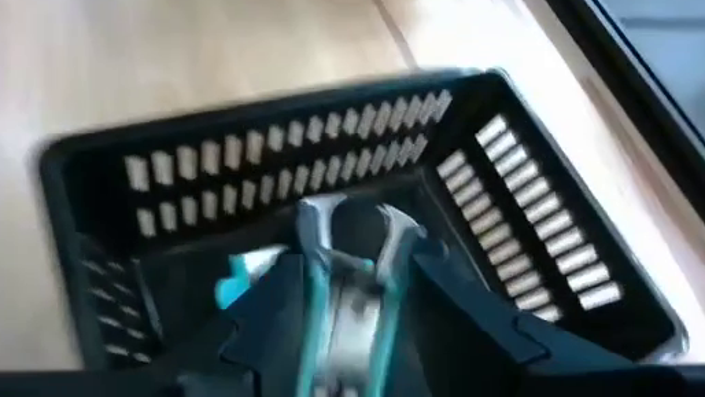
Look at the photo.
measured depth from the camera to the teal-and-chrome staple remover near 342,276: 130 mm.
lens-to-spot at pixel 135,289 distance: 135 mm.
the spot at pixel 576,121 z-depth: 267 mm.
